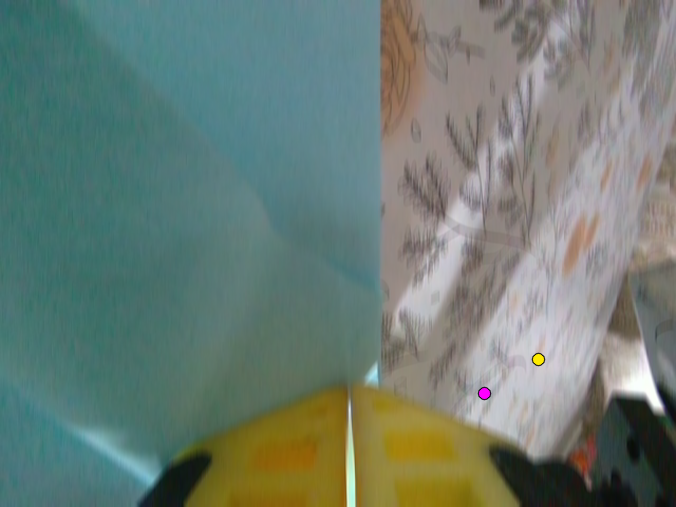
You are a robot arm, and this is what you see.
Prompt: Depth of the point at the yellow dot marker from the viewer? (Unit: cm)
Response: It's 25.8 centimeters away.

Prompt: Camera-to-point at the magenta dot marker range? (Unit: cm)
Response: Maybe 18.7 centimeters.

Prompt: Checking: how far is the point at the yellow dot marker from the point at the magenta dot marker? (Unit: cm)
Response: About 9.2 centimeters, straight-line.

